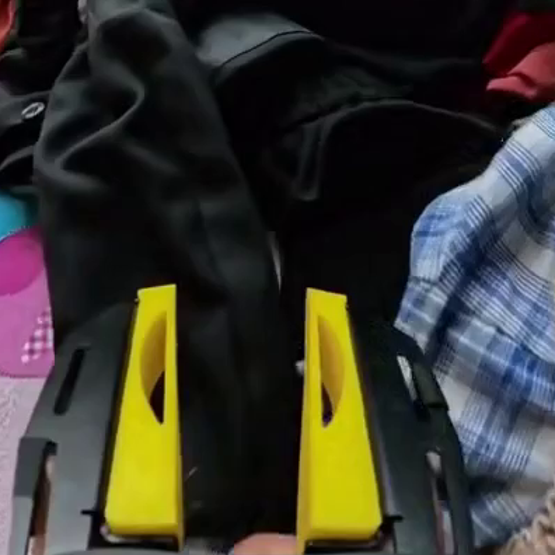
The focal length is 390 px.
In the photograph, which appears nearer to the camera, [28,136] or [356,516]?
[356,516]

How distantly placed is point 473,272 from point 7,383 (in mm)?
336

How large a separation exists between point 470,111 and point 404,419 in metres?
0.328

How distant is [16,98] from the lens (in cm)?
32.7

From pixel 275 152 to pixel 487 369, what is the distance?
0.220 metres

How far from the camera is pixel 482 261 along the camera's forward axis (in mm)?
191

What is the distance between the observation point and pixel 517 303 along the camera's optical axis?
0.593 ft

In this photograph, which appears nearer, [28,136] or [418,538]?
[418,538]

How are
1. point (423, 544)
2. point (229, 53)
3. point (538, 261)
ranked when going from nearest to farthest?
1. point (423, 544)
2. point (538, 261)
3. point (229, 53)

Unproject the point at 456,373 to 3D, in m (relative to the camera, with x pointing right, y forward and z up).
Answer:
(0.092, 0.189, -0.048)

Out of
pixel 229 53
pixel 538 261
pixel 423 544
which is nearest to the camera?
pixel 423 544

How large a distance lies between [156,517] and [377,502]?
1.53 inches

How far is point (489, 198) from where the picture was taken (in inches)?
7.19

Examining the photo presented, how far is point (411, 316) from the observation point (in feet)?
0.653

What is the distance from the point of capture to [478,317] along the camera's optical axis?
0.187 metres

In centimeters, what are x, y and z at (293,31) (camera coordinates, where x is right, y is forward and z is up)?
(1.8, 30.3, 21.0)

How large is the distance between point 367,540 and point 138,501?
4.1 centimetres

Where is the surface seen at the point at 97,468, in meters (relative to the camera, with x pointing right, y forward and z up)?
(-0.032, 0.062, -0.035)

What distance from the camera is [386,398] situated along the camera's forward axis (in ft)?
0.271

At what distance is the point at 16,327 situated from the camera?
27.9 centimetres

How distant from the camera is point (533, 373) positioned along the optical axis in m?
0.166

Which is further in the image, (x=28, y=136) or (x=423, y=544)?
(x=28, y=136)

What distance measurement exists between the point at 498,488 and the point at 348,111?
24.5 centimetres
